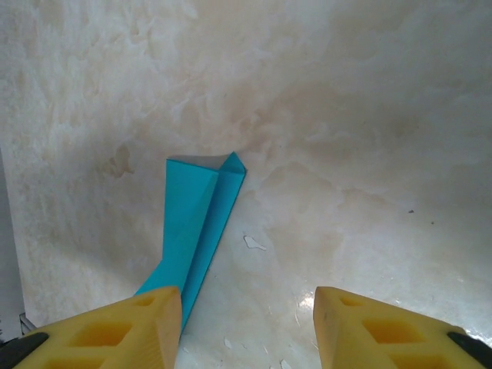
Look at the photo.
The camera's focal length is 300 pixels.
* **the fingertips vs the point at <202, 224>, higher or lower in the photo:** lower
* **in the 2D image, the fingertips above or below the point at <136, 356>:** above
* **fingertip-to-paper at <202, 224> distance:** 4.4 inches
